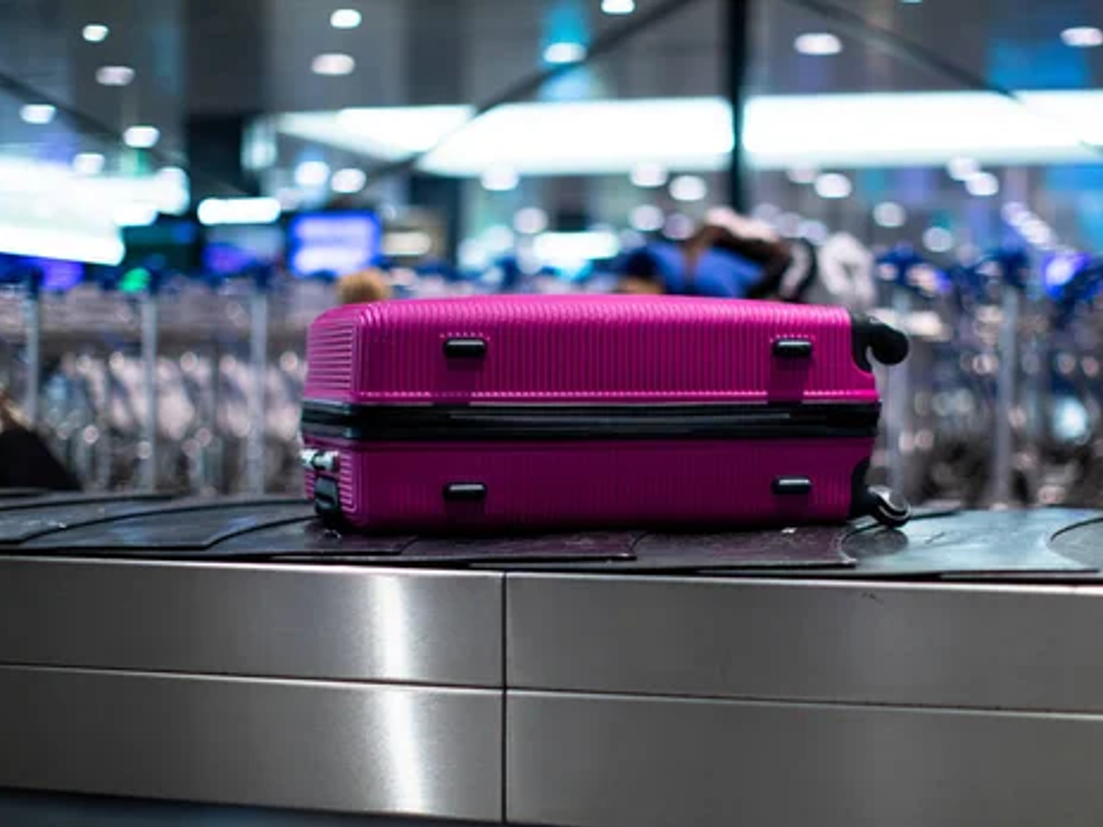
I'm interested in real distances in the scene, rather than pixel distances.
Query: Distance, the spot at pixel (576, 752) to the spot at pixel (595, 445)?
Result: 0.36 metres.
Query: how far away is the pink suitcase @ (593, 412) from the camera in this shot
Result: 2.36 metres.
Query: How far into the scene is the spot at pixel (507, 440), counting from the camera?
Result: 2.35 metres.
